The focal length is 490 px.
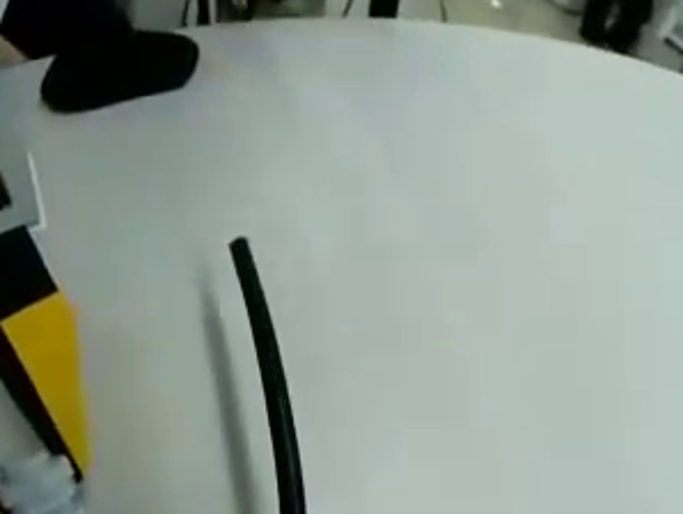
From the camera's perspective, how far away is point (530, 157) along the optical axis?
0.278 m

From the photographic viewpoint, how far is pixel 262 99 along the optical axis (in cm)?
27.4

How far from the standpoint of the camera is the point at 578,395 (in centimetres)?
17.4

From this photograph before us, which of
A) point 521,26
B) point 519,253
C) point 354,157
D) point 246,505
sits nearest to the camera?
point 246,505

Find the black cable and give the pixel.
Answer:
(273, 388)

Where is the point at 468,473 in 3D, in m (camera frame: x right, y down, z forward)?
(0.044, 0.070, 0.147)

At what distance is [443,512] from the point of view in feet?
0.449

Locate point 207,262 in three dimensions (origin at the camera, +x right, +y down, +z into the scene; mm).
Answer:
(-53, 2, 189)

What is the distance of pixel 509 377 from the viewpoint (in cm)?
17.4

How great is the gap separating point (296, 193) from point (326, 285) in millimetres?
54

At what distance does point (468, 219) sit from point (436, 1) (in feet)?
9.933

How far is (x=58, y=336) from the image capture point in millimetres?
113

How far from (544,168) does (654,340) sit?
4.70 inches

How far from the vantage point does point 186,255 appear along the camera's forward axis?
190 millimetres

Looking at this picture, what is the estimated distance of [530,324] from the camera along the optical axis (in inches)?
7.60

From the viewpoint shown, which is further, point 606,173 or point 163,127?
point 606,173

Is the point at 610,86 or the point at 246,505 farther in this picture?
the point at 610,86

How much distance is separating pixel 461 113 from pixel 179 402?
243 mm
